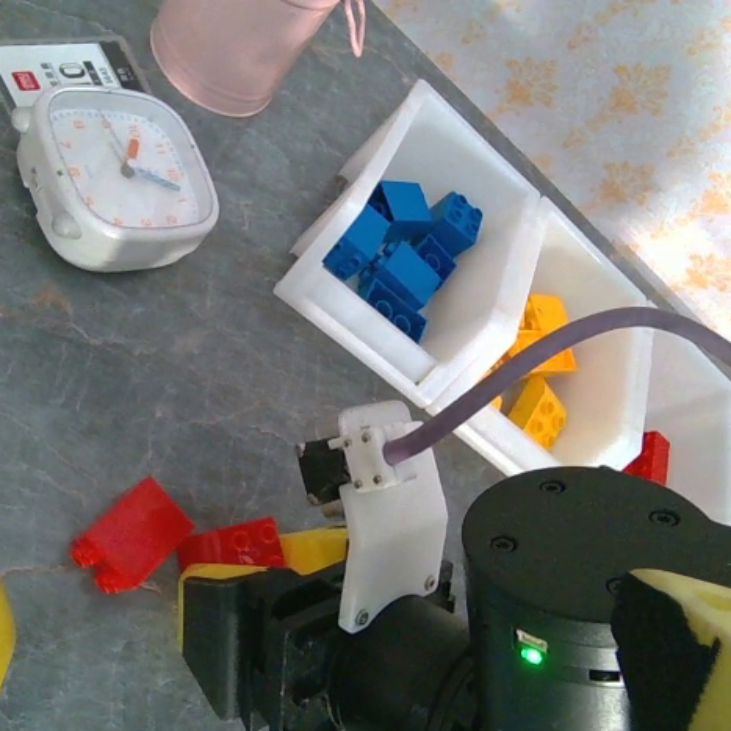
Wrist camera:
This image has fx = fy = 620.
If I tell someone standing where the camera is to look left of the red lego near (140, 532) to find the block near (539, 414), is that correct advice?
no
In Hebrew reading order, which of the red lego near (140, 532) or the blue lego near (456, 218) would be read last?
the red lego
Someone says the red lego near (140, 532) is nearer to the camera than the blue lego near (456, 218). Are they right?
yes
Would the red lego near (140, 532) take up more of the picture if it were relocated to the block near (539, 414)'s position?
no
